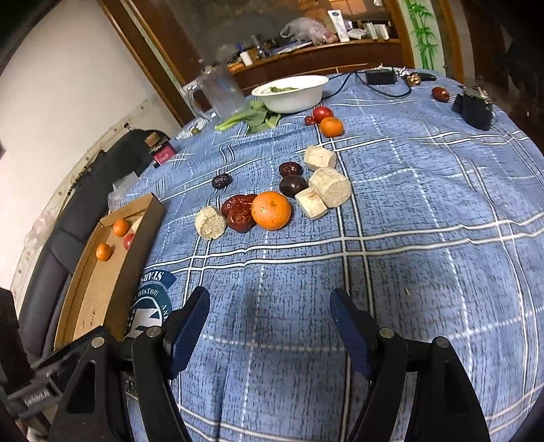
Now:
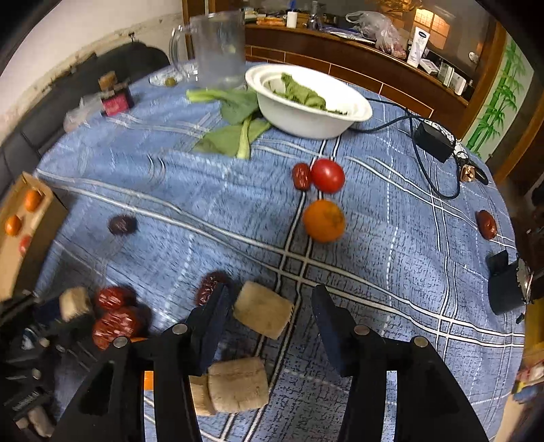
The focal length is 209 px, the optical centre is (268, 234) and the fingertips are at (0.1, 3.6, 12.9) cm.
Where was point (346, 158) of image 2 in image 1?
[329, 105]
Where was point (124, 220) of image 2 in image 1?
[222, 176]
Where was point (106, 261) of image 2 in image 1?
[217, 201]
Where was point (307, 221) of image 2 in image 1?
[324, 131]
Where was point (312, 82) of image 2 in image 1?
[288, 83]
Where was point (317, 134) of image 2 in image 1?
[308, 105]
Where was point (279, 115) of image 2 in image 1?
[282, 103]
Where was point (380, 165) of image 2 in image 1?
[349, 101]
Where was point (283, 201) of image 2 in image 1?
[307, 131]
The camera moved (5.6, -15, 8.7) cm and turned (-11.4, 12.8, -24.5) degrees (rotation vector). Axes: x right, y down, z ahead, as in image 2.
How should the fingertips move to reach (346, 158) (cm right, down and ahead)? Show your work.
Match in image 1: (329, 105)
Lens distortion: too large to triangulate
Estimated depth ~ 20.7 cm
Right of the camera ~ 8.6 cm
Down from the camera ~ -8.4 cm
Offset = (right, down, depth) - fingertips = (8.6, -8.4, 20.7) - (0.1, 3.6, 12.9) = (8.5, -12.0, 7.8) cm
Between the fingers? no
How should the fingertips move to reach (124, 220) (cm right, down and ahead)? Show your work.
Match in image 1: (222, 176)
Lens distortion: large, but it has little effect on this depth
Corrected for the turn = (222, 176) rotated by (11.4, -12.8, 24.5) degrees = (208, 96)
Parallax in y = 96 - 220 = -124 px
Pixels from centre = 96 - 234 = -138 px
Depth = (focal length * move down - pixels from centre * move ahead) / parallax = (209 * (-15) - (-138) * 8.7) / (-124) = (-3135 - (-1200.6)) / (-124) = -1934.4 / (-124) = 15.6 cm
Right of the camera ~ -13.0 cm
Down from the camera ~ -1.3 cm
Offset = (right, down, depth) - fingertips = (-13.0, -1.3, 15.6) - (0.1, 3.6, 12.9) = (-13.1, -4.9, 2.7) cm
Between the fingers? no
